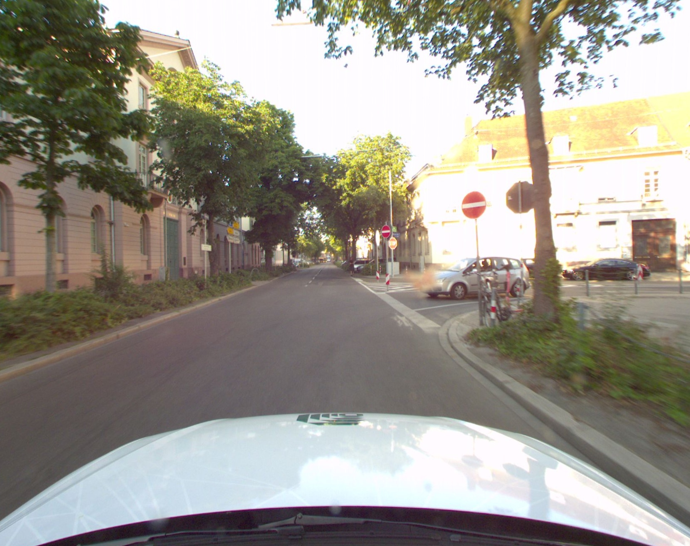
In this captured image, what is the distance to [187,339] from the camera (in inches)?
321

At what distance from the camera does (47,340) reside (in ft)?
23.4

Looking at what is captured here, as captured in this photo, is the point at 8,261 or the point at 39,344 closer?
the point at 39,344

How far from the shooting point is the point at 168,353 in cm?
697

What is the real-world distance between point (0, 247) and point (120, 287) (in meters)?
5.48

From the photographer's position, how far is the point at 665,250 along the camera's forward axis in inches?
1147

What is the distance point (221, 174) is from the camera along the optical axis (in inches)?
736

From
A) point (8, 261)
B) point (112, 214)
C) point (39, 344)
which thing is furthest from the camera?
point (112, 214)

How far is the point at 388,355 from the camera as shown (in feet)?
20.6

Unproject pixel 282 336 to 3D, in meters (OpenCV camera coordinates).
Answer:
(-1.30, 1.25, 8.18)

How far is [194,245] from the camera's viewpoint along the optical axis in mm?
32535

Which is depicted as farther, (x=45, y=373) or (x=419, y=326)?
(x=419, y=326)

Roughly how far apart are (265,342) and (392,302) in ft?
22.1

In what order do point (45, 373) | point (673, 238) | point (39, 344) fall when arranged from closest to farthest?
1. point (45, 373)
2. point (39, 344)
3. point (673, 238)

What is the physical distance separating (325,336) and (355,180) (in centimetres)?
3193

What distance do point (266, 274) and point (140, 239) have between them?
38.7ft

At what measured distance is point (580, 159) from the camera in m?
30.2

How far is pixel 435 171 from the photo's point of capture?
110ft

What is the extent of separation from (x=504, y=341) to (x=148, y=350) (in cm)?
617

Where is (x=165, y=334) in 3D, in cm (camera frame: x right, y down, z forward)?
(-403, 136, 891)

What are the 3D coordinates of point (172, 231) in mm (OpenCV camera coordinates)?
(-13049, -3089, 29793)

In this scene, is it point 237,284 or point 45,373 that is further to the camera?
point 237,284

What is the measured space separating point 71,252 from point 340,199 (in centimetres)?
2945
